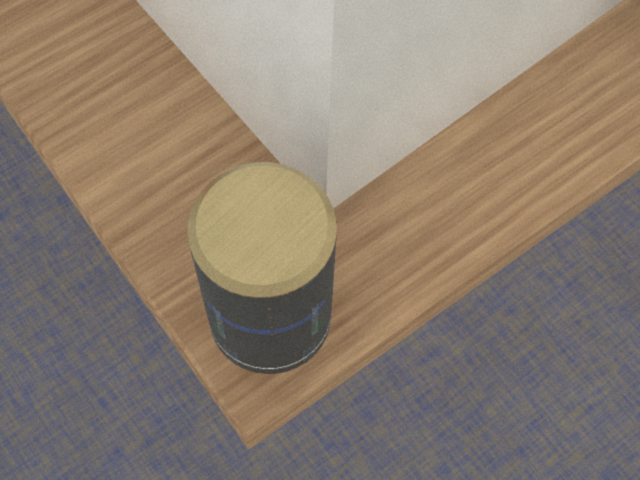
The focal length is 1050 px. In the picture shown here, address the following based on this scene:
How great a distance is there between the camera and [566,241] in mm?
1313

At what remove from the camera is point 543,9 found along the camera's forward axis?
580 mm

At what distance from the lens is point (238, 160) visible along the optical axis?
611mm

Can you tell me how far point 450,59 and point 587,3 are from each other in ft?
0.416

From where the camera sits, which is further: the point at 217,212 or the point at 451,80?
the point at 451,80

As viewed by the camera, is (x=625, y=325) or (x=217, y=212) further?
(x=625, y=325)

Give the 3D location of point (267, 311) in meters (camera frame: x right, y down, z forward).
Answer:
(-0.023, 0.032, 0.466)

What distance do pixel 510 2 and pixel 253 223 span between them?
0.624 feet

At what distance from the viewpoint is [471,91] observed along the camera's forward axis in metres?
0.603

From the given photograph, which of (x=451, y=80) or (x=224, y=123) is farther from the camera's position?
(x=224, y=123)

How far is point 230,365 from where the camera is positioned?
22.04 inches

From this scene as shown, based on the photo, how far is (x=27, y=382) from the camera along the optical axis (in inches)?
48.41

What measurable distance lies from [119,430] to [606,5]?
78.4 cm

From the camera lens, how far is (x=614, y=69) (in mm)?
640

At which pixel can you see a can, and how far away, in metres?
[265, 264], 0.452 metres

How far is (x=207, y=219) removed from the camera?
460mm

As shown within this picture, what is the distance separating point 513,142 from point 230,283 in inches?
9.44

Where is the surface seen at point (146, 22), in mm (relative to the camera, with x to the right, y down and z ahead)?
(-108, -135, 650)
